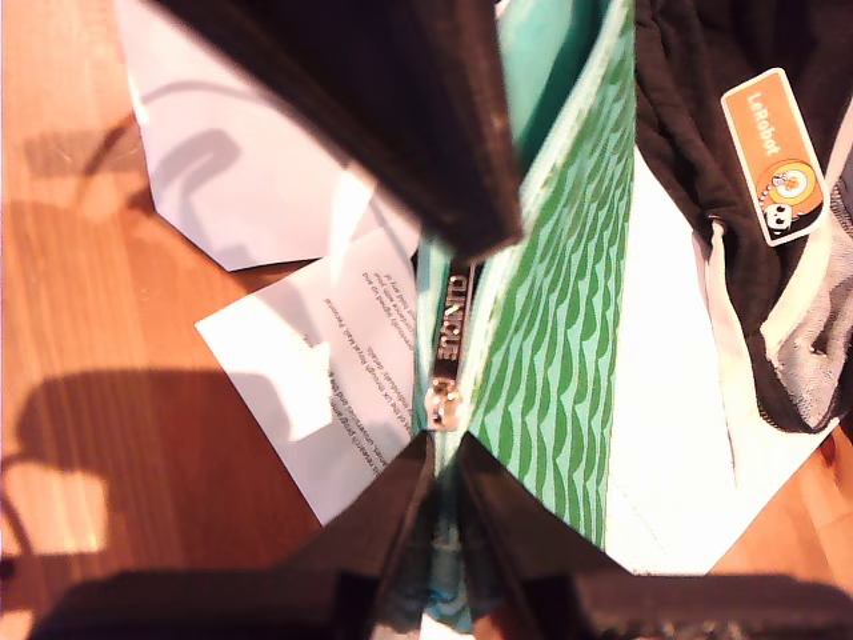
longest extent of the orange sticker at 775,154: 100 millimeters
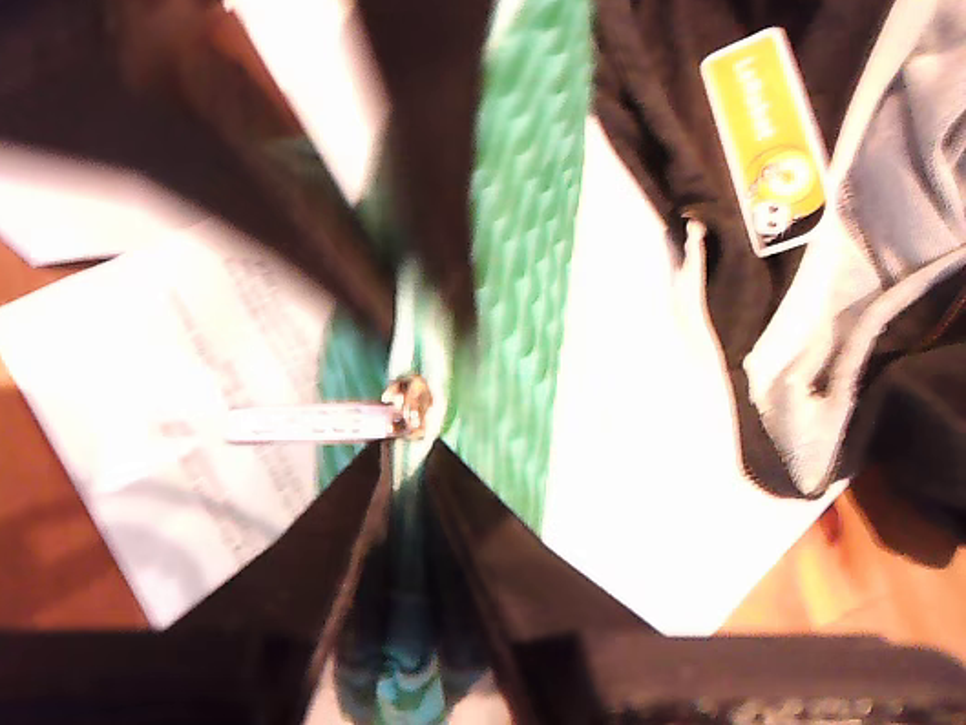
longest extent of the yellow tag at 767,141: 100 millimeters
